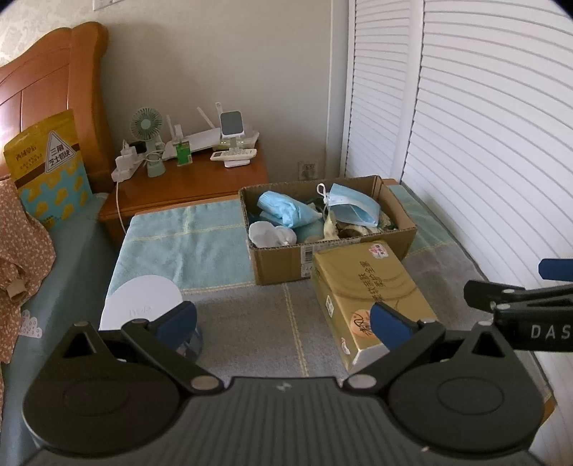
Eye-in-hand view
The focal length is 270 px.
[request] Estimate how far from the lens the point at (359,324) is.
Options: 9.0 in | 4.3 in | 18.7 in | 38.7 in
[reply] 9.0 in
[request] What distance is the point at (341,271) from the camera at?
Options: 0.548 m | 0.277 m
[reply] 0.277 m
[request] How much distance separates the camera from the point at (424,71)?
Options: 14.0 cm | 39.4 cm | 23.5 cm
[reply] 39.4 cm
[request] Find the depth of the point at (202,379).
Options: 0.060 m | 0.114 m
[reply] 0.060 m
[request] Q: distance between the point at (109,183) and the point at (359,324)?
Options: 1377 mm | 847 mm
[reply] 847 mm
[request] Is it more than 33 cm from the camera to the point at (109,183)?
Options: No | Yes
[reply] Yes
